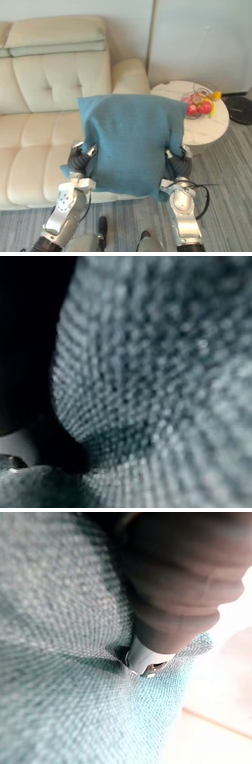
Of the pair the spot at pixel (124, 341) and the spot at pixel (97, 424), the one farther out is the spot at pixel (97, 424).
The vector from the spot at pixel (124, 341) to the weave @ (250, 388) has a length of 0.026 metres.
From the lens, the weave @ (250, 388) is about 0.056 metres away.
In camera coordinates, the spot at pixel (145, 483) has a depth of 0.071 metres.
The Euclidean distance from the spot at pixel (62, 319) to the spot at pixel (97, 424) measures 0.031 metres.
